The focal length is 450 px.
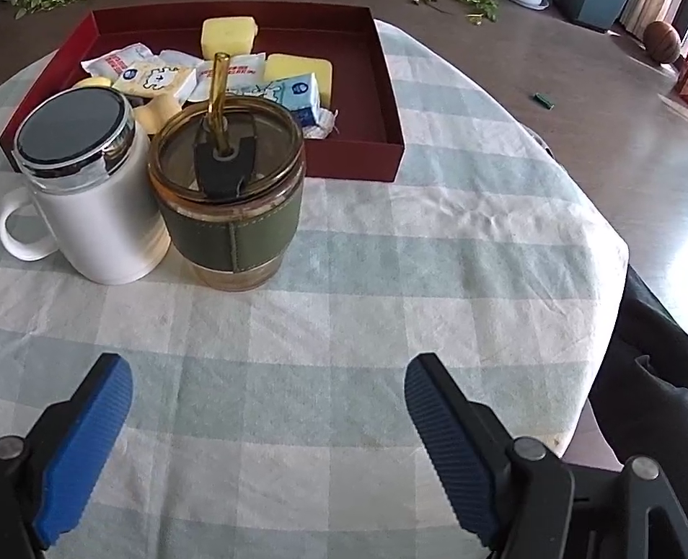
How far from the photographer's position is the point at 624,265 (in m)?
0.402

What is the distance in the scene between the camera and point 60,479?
0.215ft

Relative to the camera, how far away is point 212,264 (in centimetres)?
24.9

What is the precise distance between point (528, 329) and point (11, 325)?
0.384 metres

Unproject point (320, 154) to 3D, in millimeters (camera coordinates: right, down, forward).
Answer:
(-17, -97, 335)

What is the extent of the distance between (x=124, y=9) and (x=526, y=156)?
0.495 metres

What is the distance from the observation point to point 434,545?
23.2cm

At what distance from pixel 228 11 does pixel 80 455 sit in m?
0.517

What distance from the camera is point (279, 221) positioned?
0.235 metres

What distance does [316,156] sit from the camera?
0.338 meters

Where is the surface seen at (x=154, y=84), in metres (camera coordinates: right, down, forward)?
(-0.174, -0.184, 0.360)

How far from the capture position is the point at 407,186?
367 mm

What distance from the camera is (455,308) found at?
0.316m

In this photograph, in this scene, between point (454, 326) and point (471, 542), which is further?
point (454, 326)

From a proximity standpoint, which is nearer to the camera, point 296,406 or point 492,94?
point 296,406

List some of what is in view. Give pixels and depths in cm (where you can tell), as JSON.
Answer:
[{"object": "green-sleeved glass tumbler", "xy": [231, 221]}, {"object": "white lidded mug", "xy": [99, 217], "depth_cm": 22.3}, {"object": "dark red tray", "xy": [384, 81], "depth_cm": 39.5}]

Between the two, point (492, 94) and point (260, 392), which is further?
point (492, 94)

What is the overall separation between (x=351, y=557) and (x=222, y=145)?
0.245 m
